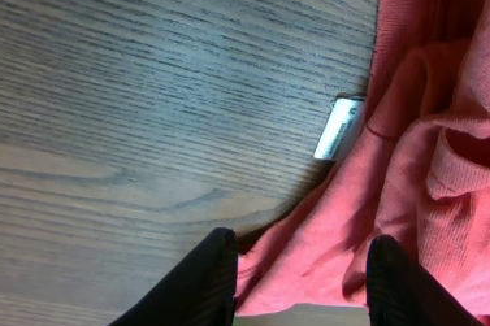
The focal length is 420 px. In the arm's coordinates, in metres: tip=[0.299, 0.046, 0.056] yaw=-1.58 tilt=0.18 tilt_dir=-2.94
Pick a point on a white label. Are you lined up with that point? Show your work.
White label: at (343, 126)
Where the gripper would land: (296, 85)
Error right in the picture ≈ 0.018 m
Error up in the picture ≈ -0.020 m
Picture right, in the arm's axes = (cos(yaw), sin(yaw)) = (cos(-1.58), sin(-1.58)) = (-0.009, -1.000)
Picture up, in the arm's axes = (-sin(yaw), cos(yaw)) = (1.000, -0.009)
Move = error right × picture right + error up × picture up = 0.018 × (-0.009, -1.000) + (-0.020) × (1.000, -0.009) = (-0.020, -0.018) m
Goal = tip + move = (0.299, 0.046) + (-0.020, -0.018) = (0.279, 0.028) m
Length of the move = √((-0.020)² + (-0.018)²) = 0.027 m
Lined up (within 0.02 m)? 0.027 ≥ 0.02, so no
